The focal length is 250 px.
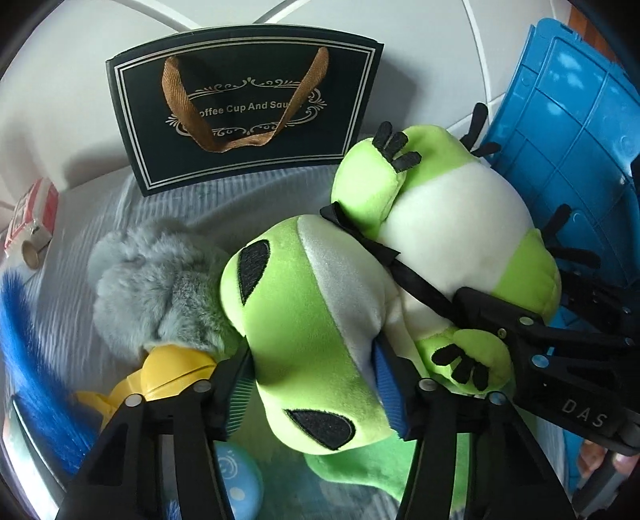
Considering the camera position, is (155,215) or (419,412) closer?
(419,412)

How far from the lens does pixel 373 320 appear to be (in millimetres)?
102

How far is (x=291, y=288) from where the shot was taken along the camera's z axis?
0.098 metres

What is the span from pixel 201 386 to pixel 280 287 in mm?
50

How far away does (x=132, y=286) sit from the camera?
117 mm

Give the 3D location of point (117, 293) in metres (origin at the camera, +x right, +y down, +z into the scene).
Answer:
(-0.121, 0.012, 0.115)

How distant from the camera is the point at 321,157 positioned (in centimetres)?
28.4

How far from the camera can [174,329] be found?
0.389ft

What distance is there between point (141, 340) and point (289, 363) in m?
0.094

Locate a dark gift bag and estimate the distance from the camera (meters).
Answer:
(244, 120), 0.207 meters

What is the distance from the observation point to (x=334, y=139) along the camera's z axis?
267mm

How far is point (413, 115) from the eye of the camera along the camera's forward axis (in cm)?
38.7

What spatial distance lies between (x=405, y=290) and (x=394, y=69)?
403 millimetres

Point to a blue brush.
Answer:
(32,360)

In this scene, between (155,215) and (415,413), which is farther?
(155,215)

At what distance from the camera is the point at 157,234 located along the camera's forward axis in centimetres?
13.8

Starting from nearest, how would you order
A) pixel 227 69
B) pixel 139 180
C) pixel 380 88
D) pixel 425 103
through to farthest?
pixel 227 69 → pixel 139 180 → pixel 380 88 → pixel 425 103

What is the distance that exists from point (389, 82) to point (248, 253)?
407 mm

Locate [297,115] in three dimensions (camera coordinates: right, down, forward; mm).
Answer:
(-19, -167, 222)
